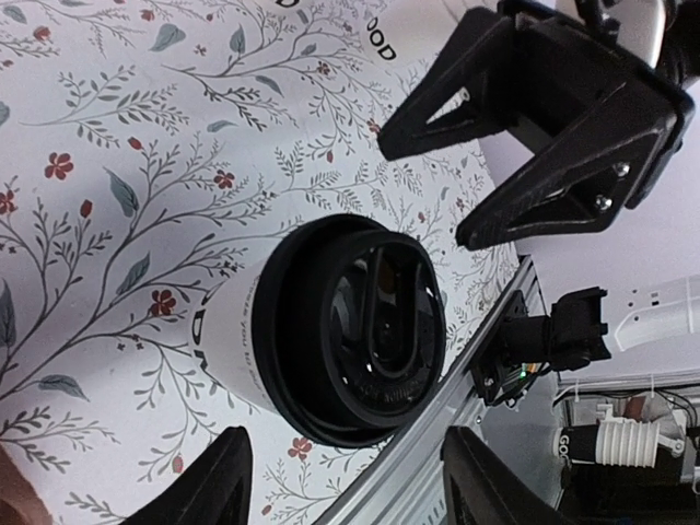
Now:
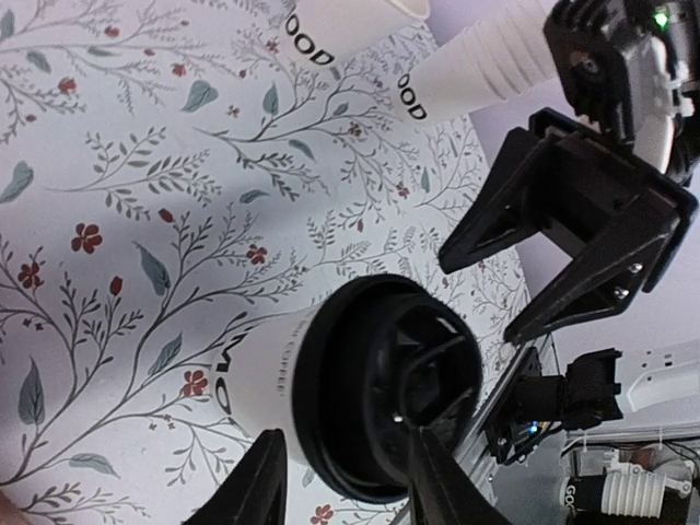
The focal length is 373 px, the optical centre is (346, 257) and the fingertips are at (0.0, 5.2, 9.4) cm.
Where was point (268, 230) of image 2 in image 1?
[235, 157]
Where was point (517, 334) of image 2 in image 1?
[472, 233]
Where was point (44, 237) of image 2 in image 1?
[19, 167]
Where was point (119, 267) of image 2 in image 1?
[89, 191]
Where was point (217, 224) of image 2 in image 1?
[184, 151]
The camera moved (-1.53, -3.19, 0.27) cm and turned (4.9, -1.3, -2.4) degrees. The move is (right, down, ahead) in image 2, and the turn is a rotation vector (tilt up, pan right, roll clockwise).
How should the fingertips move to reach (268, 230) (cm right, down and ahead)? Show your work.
Same point in image 1: (235, 157)
Lens distortion: too large to triangulate
Estimated depth ≈ 24.0 cm
Right of the camera = (x - centre x) · depth / focal length = (268 - 346) · 24.0 / 373 = -5.0 cm
Down from the camera = (y - centre y) · depth / focal length = (230 - 257) · 24.0 / 373 = -1.7 cm
From the fingertips = (right, down, depth) - fingertips = (-5.0, -1.7, 24.0) - (0.0, 5.2, 9.4) = (-5.0, -6.9, 14.6) cm
Would closing now pinch that exact spot? no
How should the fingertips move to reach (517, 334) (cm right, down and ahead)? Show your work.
Same point in image 1: (472, 233)
Lens distortion: too large to triangulate
Estimated depth ≈ 13.5 cm
Right of the camera ≈ 6.8 cm
Down from the camera ≈ 3.0 cm
From the fingertips = (right, down, depth) - fingertips = (6.8, 3.0, 13.5) - (0.0, 5.2, 9.4) = (6.8, -2.2, 4.1) cm
Would closing now pinch that exact spot? no
